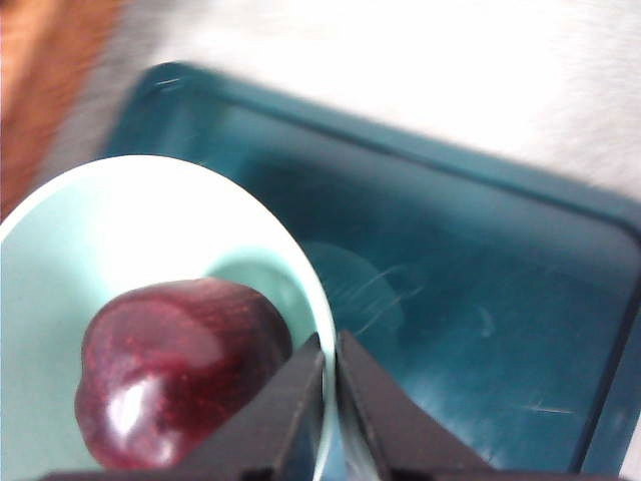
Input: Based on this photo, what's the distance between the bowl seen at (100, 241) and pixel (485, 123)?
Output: 6.4 in.
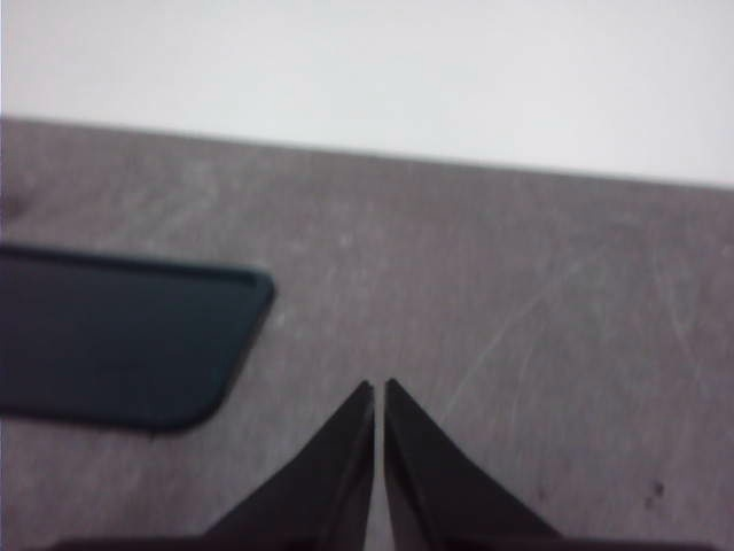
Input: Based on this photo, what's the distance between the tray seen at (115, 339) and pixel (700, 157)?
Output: 27.6 in.
